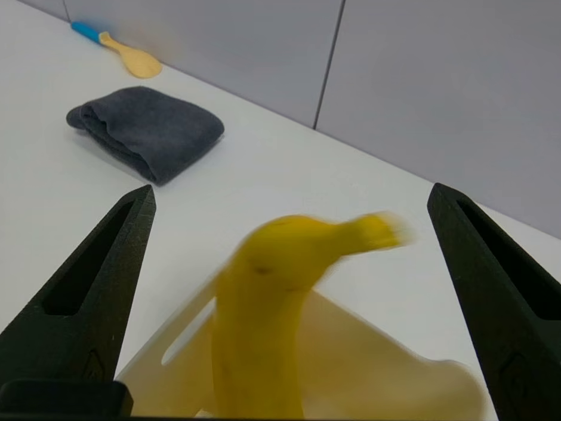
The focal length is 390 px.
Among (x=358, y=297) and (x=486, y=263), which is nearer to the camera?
(x=486, y=263)

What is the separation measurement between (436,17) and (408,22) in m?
0.02

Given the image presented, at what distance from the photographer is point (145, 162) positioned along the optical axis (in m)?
0.37

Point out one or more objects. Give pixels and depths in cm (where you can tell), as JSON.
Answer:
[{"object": "box", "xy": [379, 360], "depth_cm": 18.8}, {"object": "banana", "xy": [259, 307]}]

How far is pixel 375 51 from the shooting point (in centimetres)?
37.4

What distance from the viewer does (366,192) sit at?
41.2 centimetres

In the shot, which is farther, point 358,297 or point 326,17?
point 326,17

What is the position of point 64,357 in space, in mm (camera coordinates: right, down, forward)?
(-36, 25, 62)

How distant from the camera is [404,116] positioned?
40.2 centimetres

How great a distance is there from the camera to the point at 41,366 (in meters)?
0.06

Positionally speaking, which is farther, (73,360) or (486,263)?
(486,263)

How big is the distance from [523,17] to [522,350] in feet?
1.03

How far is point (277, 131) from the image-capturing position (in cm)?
45.9

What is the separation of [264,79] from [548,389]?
1.442ft

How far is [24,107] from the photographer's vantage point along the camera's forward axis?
42.5 centimetres

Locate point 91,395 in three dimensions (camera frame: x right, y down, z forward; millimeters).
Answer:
(-28, 27, 55)

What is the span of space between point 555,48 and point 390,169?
178 mm

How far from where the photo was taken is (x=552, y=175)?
1.197 feet
